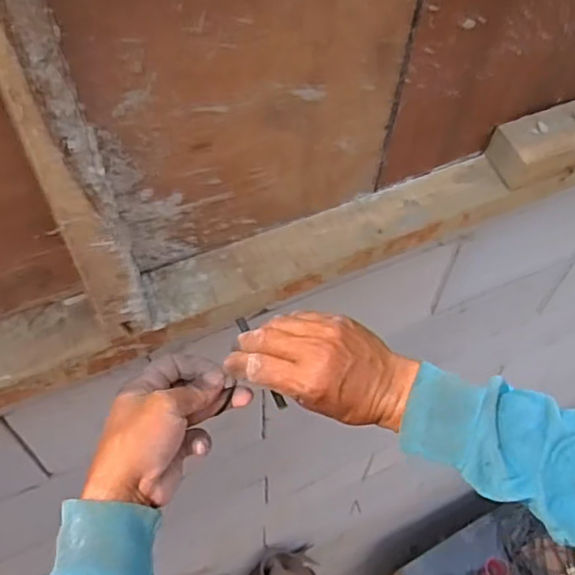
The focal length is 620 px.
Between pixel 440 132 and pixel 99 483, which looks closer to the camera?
pixel 99 483

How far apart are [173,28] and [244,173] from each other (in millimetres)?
152

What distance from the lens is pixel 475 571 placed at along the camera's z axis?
7.690 feet

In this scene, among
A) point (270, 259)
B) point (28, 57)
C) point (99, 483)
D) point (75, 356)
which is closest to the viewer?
point (28, 57)

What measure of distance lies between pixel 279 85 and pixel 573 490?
0.34 metres

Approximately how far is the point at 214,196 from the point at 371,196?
0.562 ft

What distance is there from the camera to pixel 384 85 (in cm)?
51.1

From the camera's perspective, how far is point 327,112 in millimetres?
504

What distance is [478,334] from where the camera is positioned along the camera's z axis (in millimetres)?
1129

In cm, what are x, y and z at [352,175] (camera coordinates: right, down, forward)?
(6.4, -10.4, 59.1)

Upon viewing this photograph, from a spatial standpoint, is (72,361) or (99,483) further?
(72,361)

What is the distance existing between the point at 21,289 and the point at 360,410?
0.29 metres

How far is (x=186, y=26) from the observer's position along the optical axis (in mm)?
392

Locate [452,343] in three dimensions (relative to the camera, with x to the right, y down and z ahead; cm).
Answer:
(30.0, 10.2, 110.5)

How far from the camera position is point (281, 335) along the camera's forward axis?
0.45 metres

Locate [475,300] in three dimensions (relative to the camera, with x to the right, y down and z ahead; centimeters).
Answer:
(31.7, 2.4, 102.7)

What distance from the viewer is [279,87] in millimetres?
463

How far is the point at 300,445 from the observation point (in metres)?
1.26

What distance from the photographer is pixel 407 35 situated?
18.79 inches

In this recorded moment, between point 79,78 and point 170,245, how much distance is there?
0.19m

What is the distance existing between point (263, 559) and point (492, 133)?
1425 mm

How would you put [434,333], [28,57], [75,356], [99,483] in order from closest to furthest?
[28,57], [99,483], [75,356], [434,333]

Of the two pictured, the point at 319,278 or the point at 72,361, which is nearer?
the point at 72,361
